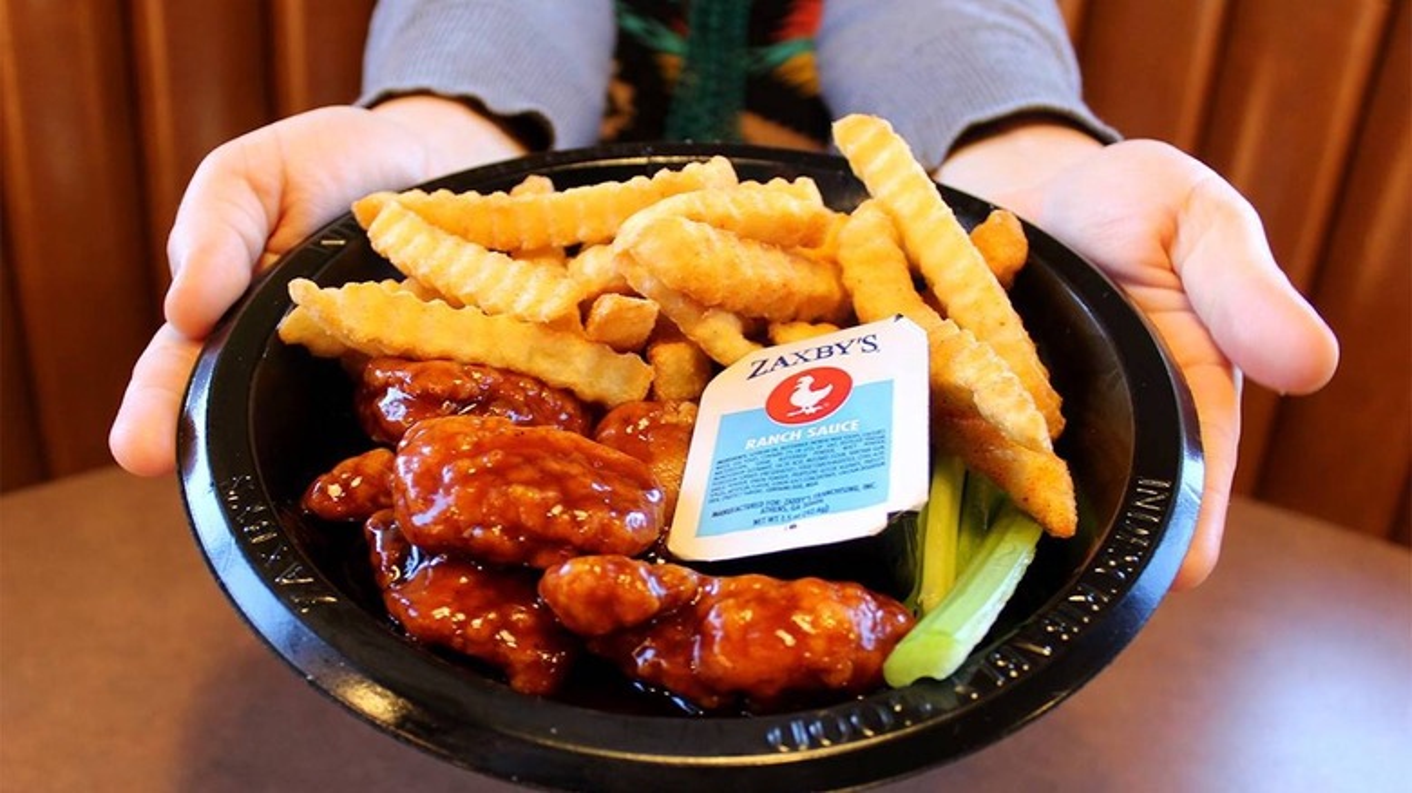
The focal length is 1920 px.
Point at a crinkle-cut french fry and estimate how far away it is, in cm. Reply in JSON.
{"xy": [549, 209], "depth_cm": 46.4}
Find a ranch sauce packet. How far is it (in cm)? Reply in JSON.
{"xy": [808, 444], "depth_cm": 41.9}
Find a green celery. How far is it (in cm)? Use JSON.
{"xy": [967, 601], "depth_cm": 38.6}
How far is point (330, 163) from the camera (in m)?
0.516
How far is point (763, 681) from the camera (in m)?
0.371
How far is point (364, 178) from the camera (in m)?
0.522
